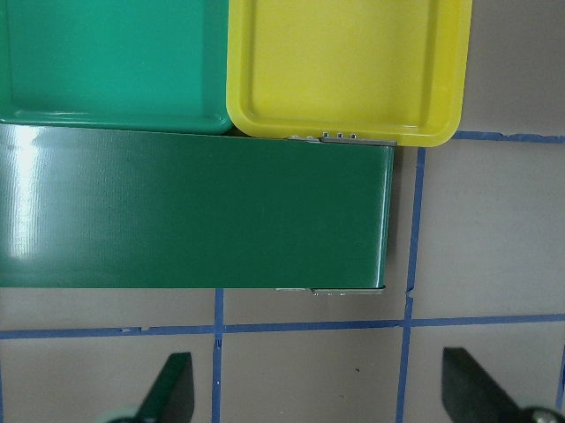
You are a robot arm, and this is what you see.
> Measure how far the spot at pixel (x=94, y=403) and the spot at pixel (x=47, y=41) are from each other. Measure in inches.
15.9 inches.
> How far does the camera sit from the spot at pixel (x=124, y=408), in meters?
0.486 meters.
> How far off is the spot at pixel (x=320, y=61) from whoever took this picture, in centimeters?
46.0 centimeters.
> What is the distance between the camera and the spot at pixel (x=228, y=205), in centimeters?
39.7 centimeters.
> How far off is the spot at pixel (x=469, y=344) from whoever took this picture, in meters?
0.544 meters.
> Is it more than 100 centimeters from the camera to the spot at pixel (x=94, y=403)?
No.
